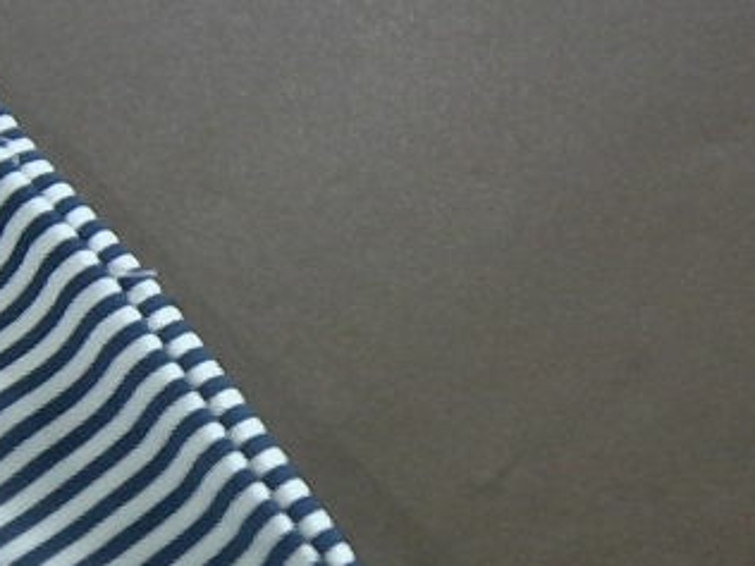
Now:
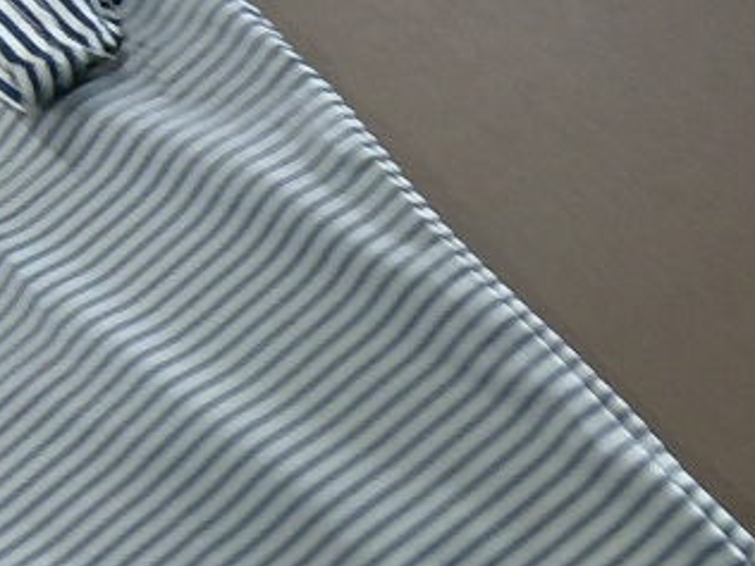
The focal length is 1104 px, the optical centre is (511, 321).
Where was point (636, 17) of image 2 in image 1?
out of view
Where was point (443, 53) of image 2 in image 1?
out of view
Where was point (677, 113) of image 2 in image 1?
out of view
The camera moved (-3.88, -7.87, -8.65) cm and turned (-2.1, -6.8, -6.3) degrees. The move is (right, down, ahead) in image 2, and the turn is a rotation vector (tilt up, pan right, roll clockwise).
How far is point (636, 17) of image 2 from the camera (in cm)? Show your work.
Match in image 1: out of view, so can't triangulate
Depth ≈ 30.8 cm
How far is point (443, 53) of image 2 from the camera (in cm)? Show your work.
Match in image 1: out of view, so can't triangulate
Depth ≈ 31.9 cm
